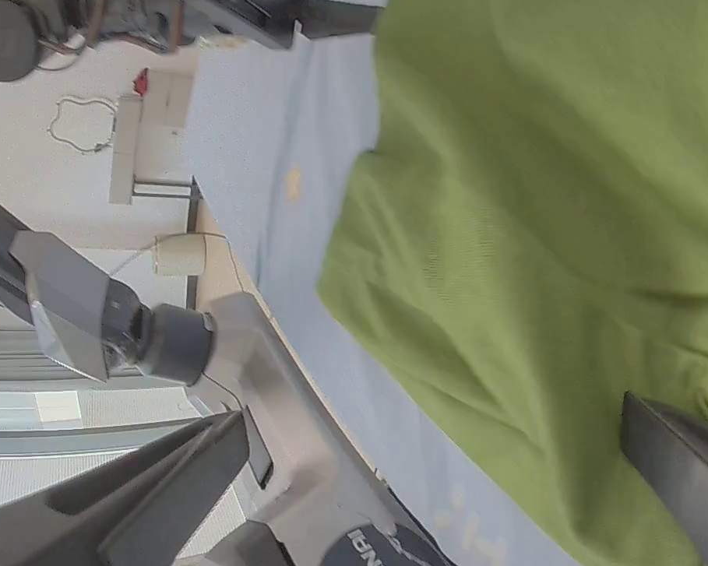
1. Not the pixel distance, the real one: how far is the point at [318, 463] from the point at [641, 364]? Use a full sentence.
The point at [318, 463] and the point at [641, 364] are 0.252 m apart.
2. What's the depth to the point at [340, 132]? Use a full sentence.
In camera coordinates, the point at [340, 132] has a depth of 0.280 m.
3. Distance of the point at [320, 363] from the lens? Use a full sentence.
From the lens, the point at [320, 363] is about 0.310 m away.
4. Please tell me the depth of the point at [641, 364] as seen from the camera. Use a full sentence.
The range from the camera to the point at [641, 364] is 0.108 m.
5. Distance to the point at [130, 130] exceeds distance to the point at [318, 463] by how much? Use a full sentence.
The additional distance from the camera to the point at [130, 130], beyond the point at [318, 463], is 2.592 m.
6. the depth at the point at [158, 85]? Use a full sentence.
In camera coordinates, the point at [158, 85] has a depth of 2.826 m.
